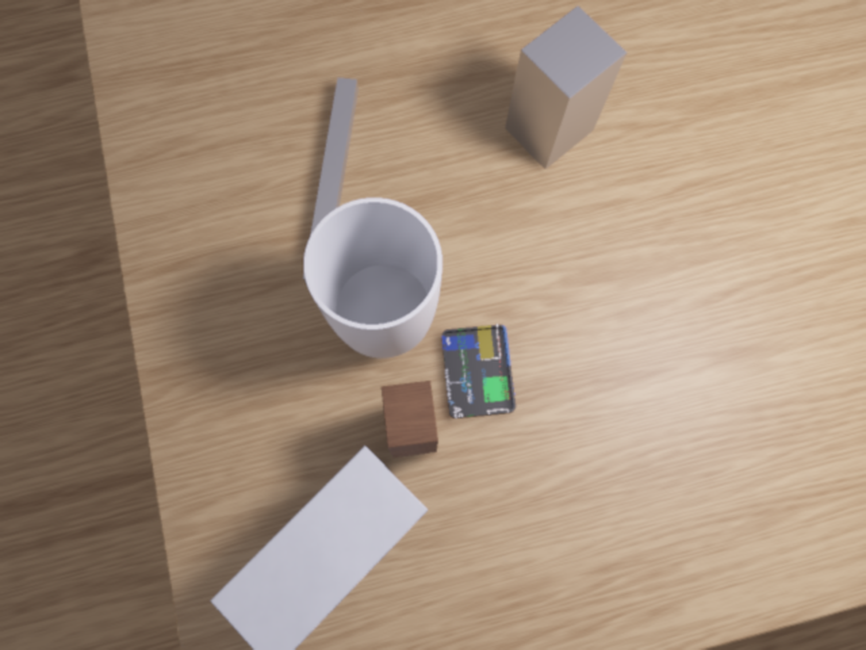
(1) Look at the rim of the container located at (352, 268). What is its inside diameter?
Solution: Approx. 11.9cm
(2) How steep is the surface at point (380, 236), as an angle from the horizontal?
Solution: Approx. 88°
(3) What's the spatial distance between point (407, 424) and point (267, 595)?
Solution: Approx. 19.1cm
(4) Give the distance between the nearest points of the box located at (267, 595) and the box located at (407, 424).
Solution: Approx. 1.4cm
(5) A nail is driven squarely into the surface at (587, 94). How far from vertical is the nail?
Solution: Approx. 90°
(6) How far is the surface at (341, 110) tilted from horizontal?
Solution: Approx. 0°
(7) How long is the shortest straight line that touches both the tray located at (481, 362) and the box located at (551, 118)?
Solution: Approx. 20.0cm
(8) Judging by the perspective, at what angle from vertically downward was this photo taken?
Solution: Approx. 14°
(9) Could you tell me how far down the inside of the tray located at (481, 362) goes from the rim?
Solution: Approx. 0.8cm
